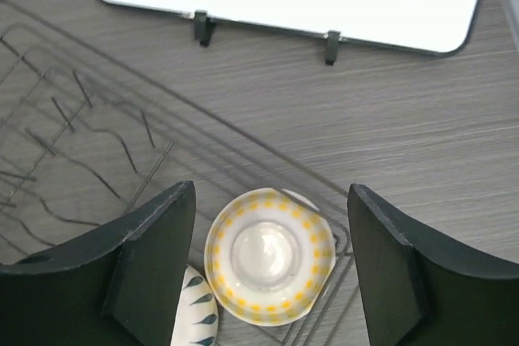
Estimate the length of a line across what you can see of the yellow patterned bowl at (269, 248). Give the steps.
Real size ≈ 11.1 cm
Opposite edges: (212, 225), (322, 286)
Size in the image = √((322 - 212)² + (286 - 225)²) = 126 px
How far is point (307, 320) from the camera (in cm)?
35.7
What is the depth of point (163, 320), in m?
0.110
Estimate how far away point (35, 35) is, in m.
0.458
